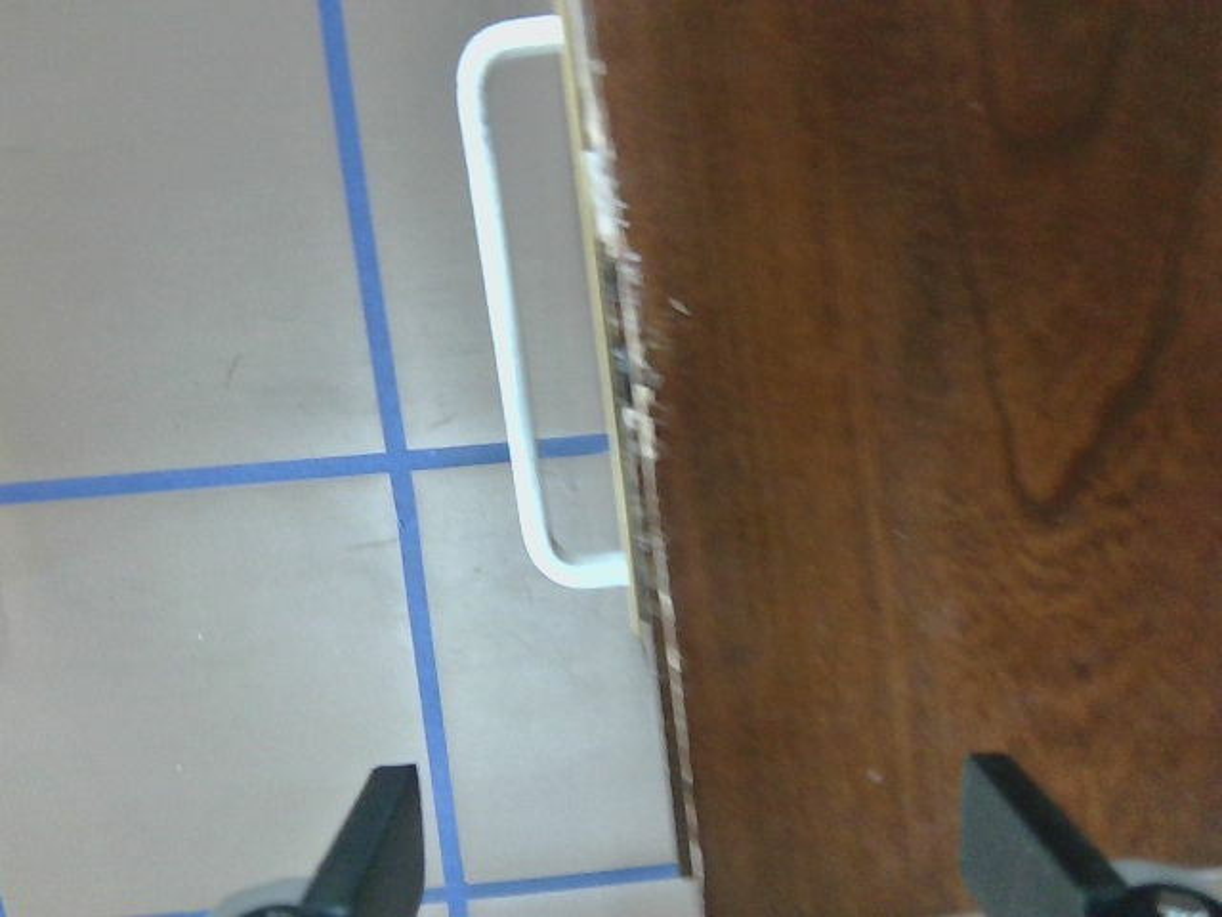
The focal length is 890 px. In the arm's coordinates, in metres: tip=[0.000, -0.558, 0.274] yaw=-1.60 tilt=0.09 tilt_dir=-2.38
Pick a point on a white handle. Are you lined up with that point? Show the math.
White handle: at (531, 37)
Spot straight below the gripper: (647, 629)
Error right in the picture ~ -0.027 m
Error up in the picture ~ 0.160 m
Picture right, in the arm's axes = (cos(yaw), sin(yaw)) = (cos(-1.60), sin(-1.60)) = (-0.029, -1.000)
Picture up, in the arm's axes = (-sin(yaw), cos(yaw)) = (1.000, -0.029)
Move = error right * picture right + error up * picture up = -0.027 * (-0.029, -1.000) + 0.160 * (1.000, -0.029) = (0.161, 0.022) m
Target = tip + move = (0.000, -0.558) + (0.161, 0.022) = (0.161, -0.536) m
Distance to move = sqrt(0.161**2 + 0.022**2) = 0.162 m
Lined up (within 0.02 m)? 0.162 >= 0.02, so no
